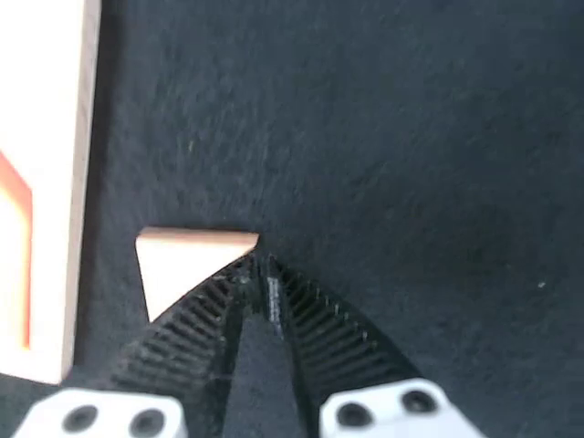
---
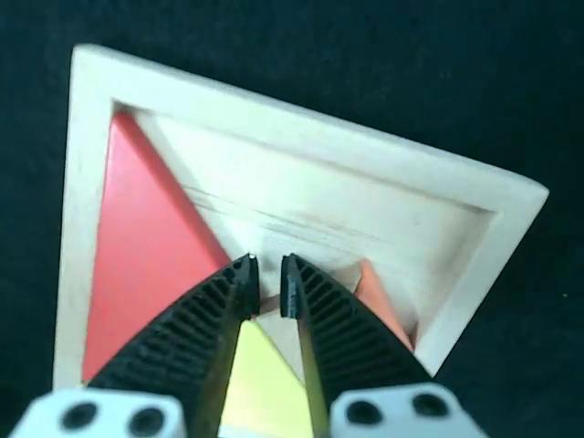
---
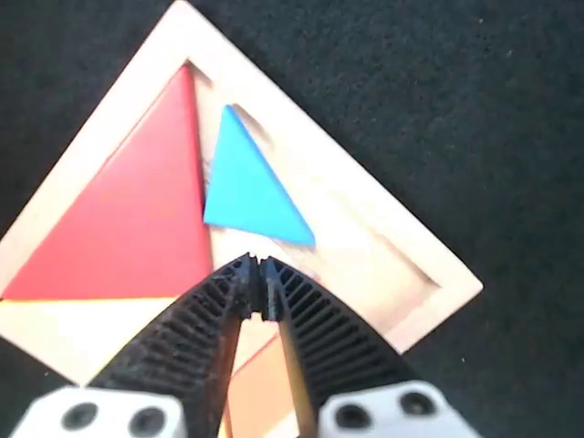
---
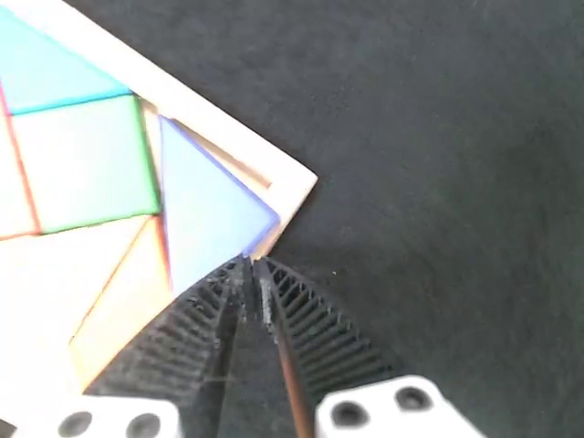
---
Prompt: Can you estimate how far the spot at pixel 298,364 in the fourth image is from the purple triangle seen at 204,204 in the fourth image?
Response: roughly 3 in

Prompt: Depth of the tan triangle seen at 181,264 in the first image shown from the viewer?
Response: roughly 5 in

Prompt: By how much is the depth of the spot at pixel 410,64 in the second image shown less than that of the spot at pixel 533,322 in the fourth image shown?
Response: 2 in

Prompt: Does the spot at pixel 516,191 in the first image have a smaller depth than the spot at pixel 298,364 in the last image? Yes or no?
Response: no

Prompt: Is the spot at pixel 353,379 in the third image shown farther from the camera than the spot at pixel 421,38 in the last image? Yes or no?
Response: no

